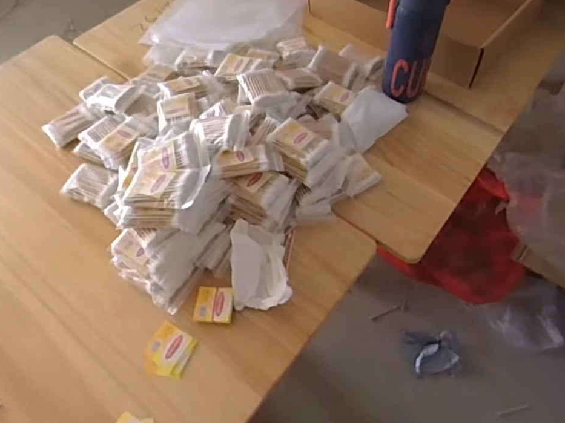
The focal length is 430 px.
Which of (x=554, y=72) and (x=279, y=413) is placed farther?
(x=279, y=413)

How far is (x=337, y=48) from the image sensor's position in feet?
2.555

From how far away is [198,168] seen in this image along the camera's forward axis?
0.525 m

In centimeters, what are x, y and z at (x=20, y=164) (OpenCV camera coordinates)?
(-40.8, -7.6, 69.9)

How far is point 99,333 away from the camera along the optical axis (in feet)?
1.801

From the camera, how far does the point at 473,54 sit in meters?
0.645

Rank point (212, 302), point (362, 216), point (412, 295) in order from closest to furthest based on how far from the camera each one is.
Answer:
point (212, 302)
point (362, 216)
point (412, 295)

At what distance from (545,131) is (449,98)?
28.4 centimetres

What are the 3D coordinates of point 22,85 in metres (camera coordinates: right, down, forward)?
(-0.468, -0.229, 0.792)

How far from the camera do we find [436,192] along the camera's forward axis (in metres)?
0.603

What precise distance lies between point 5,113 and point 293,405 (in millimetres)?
789

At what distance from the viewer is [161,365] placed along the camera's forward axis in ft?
1.715

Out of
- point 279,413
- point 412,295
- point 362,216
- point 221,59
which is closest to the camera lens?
point 362,216

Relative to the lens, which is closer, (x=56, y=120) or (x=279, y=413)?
(x=56, y=120)

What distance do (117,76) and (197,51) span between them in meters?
0.152

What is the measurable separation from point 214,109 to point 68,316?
12.89 inches

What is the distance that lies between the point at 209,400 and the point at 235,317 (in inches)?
3.61

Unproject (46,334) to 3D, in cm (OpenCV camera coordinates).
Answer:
(-28.3, 14.6, 55.6)

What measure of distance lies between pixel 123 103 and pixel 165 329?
0.363 m

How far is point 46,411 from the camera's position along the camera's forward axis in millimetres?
512

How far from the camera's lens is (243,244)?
1.749 feet

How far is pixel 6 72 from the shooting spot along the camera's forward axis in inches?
32.21

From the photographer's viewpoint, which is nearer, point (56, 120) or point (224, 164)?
point (224, 164)
